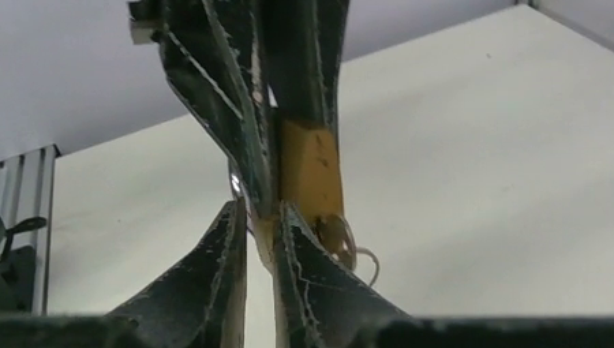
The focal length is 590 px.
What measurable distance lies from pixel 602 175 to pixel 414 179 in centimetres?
17.4

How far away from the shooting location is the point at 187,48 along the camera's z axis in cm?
21.5

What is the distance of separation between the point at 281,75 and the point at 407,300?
32.8cm

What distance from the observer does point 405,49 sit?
0.829 meters

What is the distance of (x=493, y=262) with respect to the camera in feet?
1.707

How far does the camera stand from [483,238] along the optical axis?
54.1 cm

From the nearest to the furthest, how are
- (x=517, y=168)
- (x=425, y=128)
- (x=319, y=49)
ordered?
(x=319, y=49) < (x=517, y=168) < (x=425, y=128)

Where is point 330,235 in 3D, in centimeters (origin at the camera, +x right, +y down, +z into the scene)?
(0.7, 1.9, 18.7)

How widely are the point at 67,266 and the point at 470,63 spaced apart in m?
0.545

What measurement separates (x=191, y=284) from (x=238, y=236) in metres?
0.030

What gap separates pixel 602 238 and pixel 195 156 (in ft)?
1.450

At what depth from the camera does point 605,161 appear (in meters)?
0.591

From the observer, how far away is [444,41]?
0.828m

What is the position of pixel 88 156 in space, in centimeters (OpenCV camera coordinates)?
(-29.2, -2.4, 76.6)

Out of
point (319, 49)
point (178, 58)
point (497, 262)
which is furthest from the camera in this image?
point (497, 262)

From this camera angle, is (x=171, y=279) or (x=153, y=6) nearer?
(x=171, y=279)

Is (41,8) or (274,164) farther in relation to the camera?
(41,8)

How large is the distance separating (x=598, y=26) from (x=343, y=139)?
386 millimetres

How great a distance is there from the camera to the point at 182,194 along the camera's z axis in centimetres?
66.5

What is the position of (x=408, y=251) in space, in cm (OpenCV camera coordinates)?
(9.0, 6.9, 54.4)

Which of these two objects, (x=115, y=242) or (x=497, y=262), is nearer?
(x=497, y=262)

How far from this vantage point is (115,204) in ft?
2.216

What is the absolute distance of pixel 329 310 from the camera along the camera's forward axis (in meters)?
0.082
